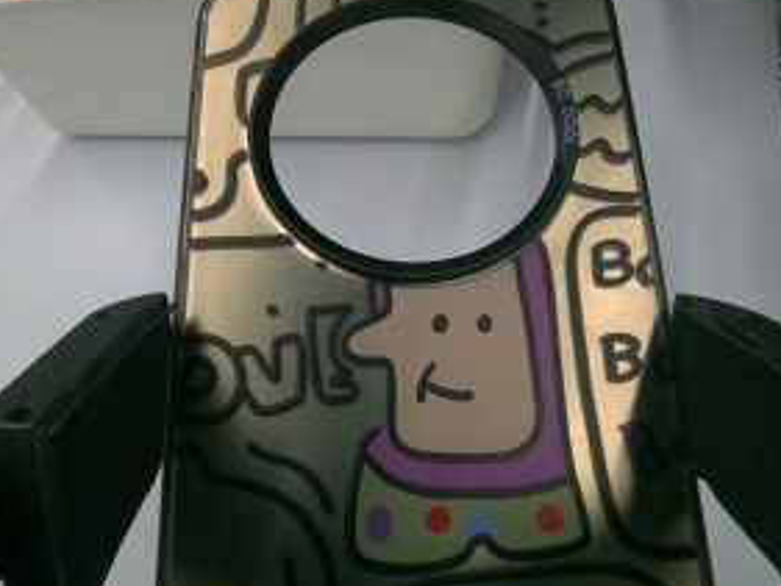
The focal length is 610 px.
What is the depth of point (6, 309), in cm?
30.2
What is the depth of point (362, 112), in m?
0.283
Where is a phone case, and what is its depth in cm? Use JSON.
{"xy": [429, 470], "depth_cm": 8.1}
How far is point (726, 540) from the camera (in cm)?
17.5
